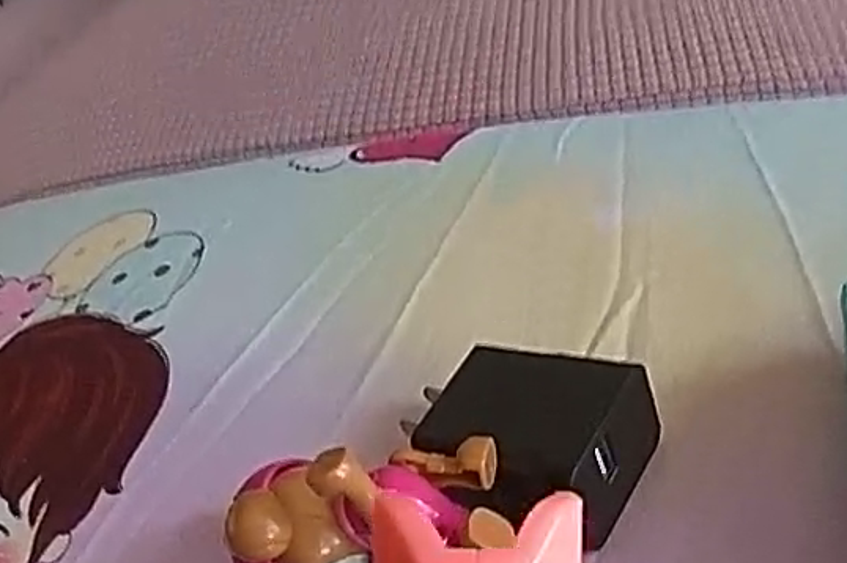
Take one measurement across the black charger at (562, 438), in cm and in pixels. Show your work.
Real size ≈ 5.7 cm
Edges: (439, 393), (646, 469)
Size in the image = √((646 - 439)² + (469 - 393)²) = 221 px
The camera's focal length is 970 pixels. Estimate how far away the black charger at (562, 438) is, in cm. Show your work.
Distance = focal length × real size / size in the image = 970 × 5.7 / 221 = 25.0 cm
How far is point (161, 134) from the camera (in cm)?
52.3
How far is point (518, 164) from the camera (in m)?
0.366
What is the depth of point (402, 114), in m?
0.450
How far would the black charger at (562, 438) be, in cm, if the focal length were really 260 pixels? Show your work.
Distance = focal length × real size / size in the image = 260 × 5.7 / 221 = 6.7 cm
